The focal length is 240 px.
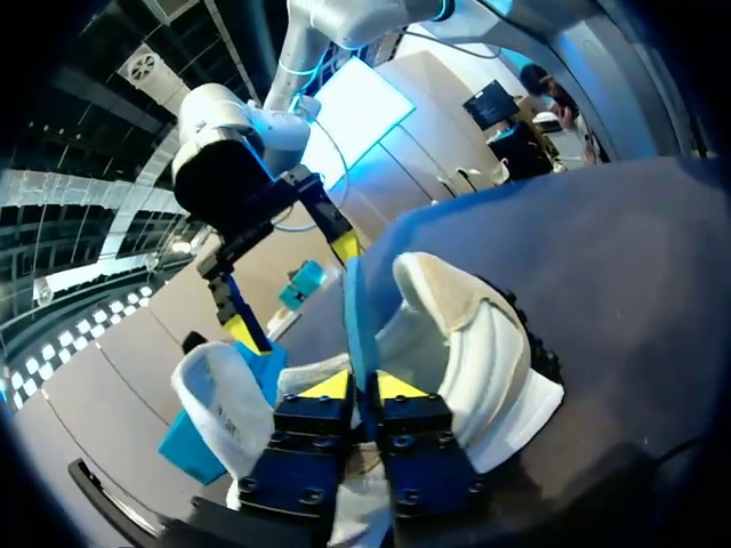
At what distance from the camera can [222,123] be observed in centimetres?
17.4

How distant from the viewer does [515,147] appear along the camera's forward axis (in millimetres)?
1718

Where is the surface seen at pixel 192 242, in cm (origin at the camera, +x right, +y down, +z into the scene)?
(-452.8, -98.4, 518.8)

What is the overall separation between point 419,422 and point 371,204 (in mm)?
2202

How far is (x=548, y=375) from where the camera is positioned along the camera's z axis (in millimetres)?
105

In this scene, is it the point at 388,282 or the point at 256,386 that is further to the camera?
the point at 388,282

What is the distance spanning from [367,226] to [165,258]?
6.135 m

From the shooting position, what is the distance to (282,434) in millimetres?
66

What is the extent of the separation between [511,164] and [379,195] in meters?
1.435

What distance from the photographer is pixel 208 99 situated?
0.191 metres

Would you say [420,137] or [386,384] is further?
[420,137]

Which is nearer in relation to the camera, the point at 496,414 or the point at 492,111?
the point at 496,414

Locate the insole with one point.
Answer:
(358, 314)

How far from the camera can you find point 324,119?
1578mm

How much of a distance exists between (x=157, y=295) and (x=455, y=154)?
332.0 centimetres

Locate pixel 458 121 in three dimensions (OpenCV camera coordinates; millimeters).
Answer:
(966, -1610, 1937)

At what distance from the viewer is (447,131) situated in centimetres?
195.6

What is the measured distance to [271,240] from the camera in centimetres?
225.6
